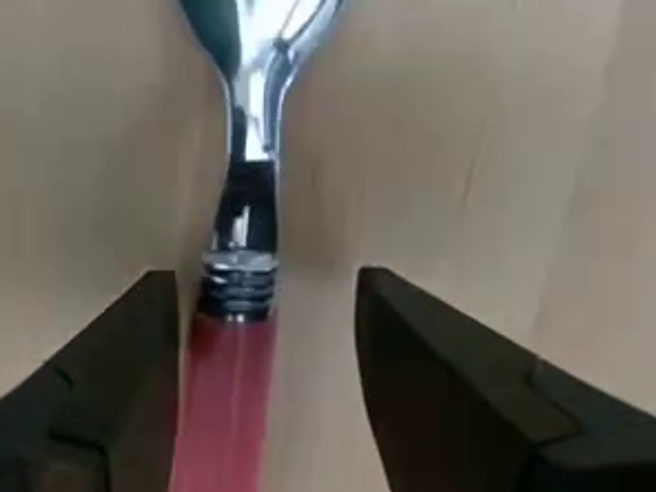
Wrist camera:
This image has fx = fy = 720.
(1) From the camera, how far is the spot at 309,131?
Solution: 0.107 m.
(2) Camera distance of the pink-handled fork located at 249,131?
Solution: 0.099 m.
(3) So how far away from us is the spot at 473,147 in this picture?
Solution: 0.115 m.
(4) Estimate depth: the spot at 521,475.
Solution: 0.067 m.
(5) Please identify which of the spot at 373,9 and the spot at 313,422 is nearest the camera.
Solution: The spot at 373,9.
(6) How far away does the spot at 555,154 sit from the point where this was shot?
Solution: 0.120 m.
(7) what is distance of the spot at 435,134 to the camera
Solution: 0.112 m.
